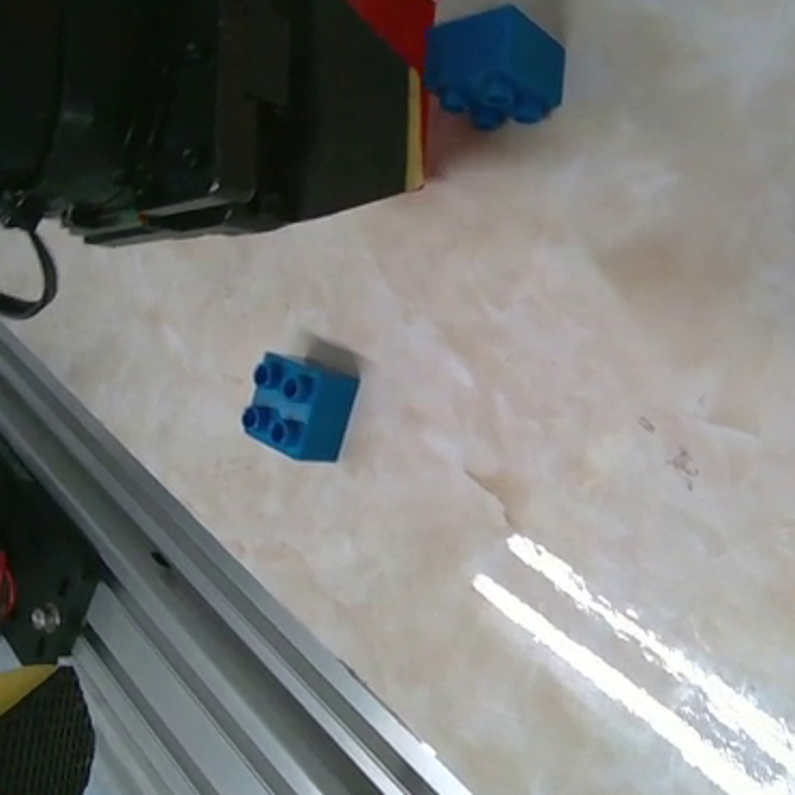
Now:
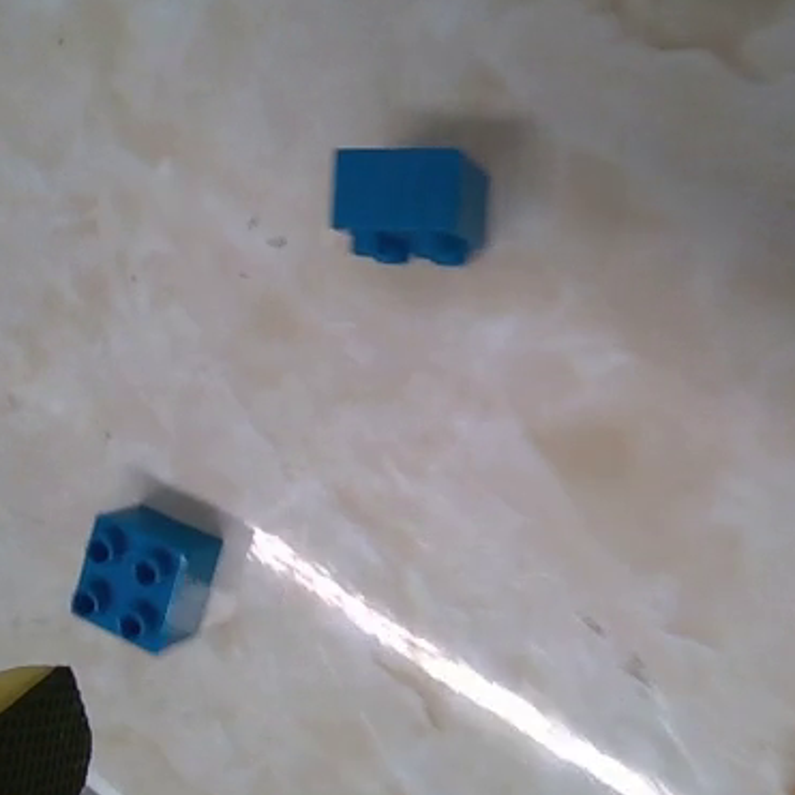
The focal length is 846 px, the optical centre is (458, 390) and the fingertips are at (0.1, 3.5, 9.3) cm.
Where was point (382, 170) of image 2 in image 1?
[462, 33]
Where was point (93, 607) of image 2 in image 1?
[255, 421]
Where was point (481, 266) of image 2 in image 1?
[557, 120]
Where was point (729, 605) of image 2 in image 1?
[766, 391]
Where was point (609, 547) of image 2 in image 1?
[659, 349]
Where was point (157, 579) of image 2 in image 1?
[298, 393]
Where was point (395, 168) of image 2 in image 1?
[470, 28]
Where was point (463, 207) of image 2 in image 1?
[532, 64]
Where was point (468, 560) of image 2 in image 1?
[541, 375]
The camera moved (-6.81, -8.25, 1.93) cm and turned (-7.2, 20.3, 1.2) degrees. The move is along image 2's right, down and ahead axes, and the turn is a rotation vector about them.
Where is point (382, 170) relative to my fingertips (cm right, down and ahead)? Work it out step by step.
In image 1: (462, 33)
Lens distortion: small
Corrected for the turn = (462, 33) rotated by (7.2, -20.3, -1.2) degrees = (128, -128)
Shift in y = -128 − 170 = -298 px
Pixels from centre = -128 − 390 = -518 px
Depth = (focal length × move down − pixels from centre × move ahead) / shift = (846 × (-8.25) − (-518) × 1.93) / (-298) = (-6979.5 − (-999.74)) / (-298) = -5979.76 / (-298) = 20.1 cm
Right of the camera = (x − centre x) × depth / focal length = (382 − 458) × 20.1 / 846 = -1.8 cm
Down from the camera = (y − centre y) × depth / focal length = (170 − 390) × 20.1 / 846 = -5.2 cm
Offset = (right, down, depth) − fingertips = (-1.8, -5.2, 20.1) − (0.1, 3.5, 9.3) = (-1.9, -8.7, 10.8) cm
If I closed now, would that point be between the fingertips? no
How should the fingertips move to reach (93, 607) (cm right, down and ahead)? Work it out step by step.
In image 1: (255, 421)
Lens distortion: small
Corrected for the turn = (255, 421) rotated by (7.2, -20.3, -1.2) degrees = (-110, 318)
Shift in y = 318 − 607 = -289 px
Pixels from centre = 318 − 390 = -72 px
Depth = (focal length × move down − pixels from centre × move ahead) / shift = (846 × (-8.25) − (-72) × 1.93) / (-289) = (-6979.5 − (-138.96)) / (-289) = -6840.54 / (-289) = 23.7 cm
Right of the camera = (x − centre x) × depth / focal length = (93 − 458) × 23.7 / 846 = -10.2 cm
Down from the camera = (y − centre y) × depth / focal length = (607 − 390) × 23.7 / 846 = 6.1 cm
Offset = (right, down, depth) − fingertips = (-10.2, 6.1, 23.7) − (0.1, 3.5, 9.3) = (-10.3, 2.6, 14.4) cm
If I closed now, would that point be between the fingertips? no
